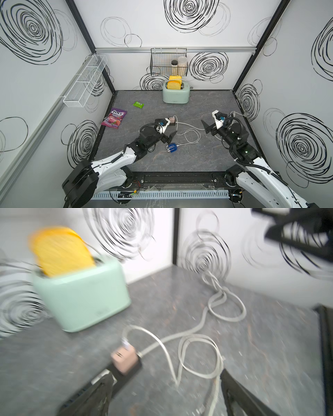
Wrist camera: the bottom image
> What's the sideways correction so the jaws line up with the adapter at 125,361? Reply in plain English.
The left/right displacement of the adapter at 125,361 relative to the tool tip is 0.077 m to the left.
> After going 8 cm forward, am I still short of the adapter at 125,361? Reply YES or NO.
YES.
